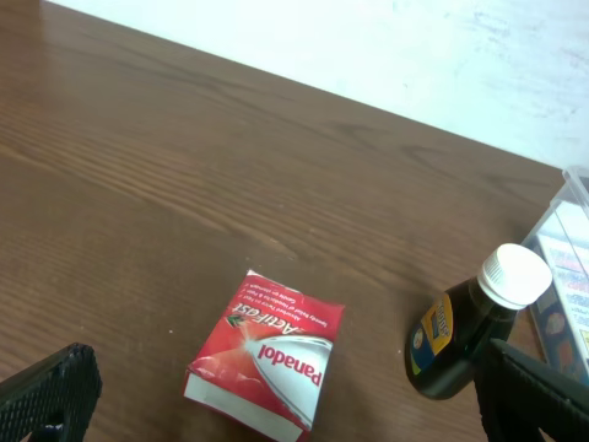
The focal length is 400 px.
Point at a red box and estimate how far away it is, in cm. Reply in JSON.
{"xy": [257, 368], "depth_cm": 21.7}
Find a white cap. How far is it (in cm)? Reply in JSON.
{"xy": [515, 278], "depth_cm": 20.2}
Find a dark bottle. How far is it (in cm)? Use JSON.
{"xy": [469, 318], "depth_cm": 22.3}
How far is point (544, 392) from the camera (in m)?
0.071
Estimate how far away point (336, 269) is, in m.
0.332
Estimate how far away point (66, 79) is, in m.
0.464
